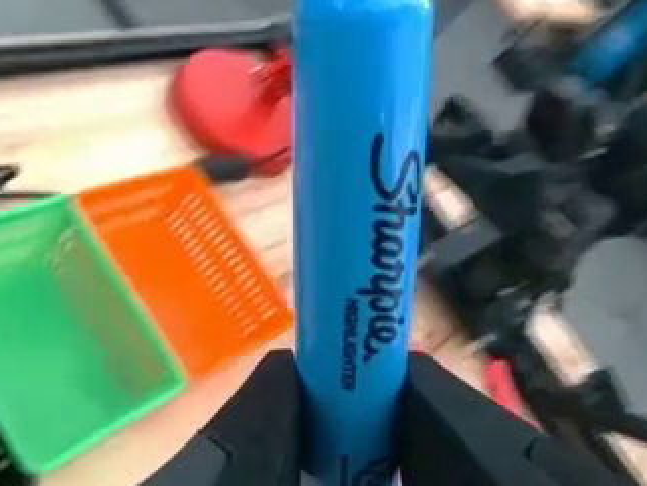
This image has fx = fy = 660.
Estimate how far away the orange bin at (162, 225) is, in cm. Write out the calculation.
Real size ≈ 15.8 cm
Edge pixels: (135, 180), (245, 352)
Size in pixels = sqrt((245 - 135)^2 + (352 - 180)^2) = 204 px
Depth = focal length * real size / size in pixels = 660 * 15.8 / 204 = 51.1 cm
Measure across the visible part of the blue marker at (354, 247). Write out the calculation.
Real size ≈ 1.5 cm
Edge pixels: (295, 246), (415, 249)
Size in pixels = sqrt((415 - 295)^2 + (249 - 246)^2) = 120 px
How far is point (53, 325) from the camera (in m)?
0.45
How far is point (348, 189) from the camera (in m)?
0.08
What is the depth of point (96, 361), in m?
0.45
